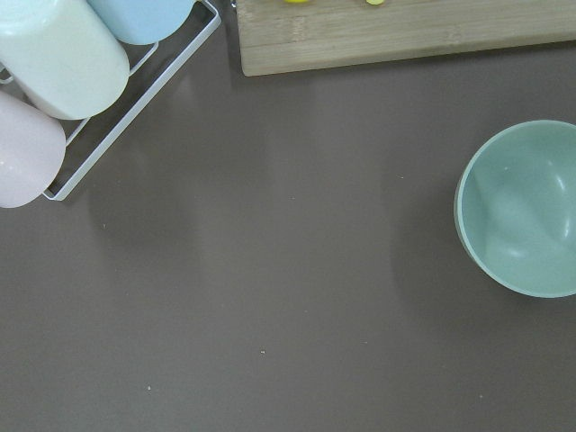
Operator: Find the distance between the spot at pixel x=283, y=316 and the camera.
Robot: The camera is 14.9 inches from the spot at pixel x=283, y=316.
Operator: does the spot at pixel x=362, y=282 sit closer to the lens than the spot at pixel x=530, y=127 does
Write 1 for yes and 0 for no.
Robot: 0
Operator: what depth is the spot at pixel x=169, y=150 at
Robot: 15.2 inches or so.
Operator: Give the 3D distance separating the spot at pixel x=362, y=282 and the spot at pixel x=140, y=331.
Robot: It comes to 8.1 inches.
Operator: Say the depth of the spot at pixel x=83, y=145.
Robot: Close to 15.2 inches.
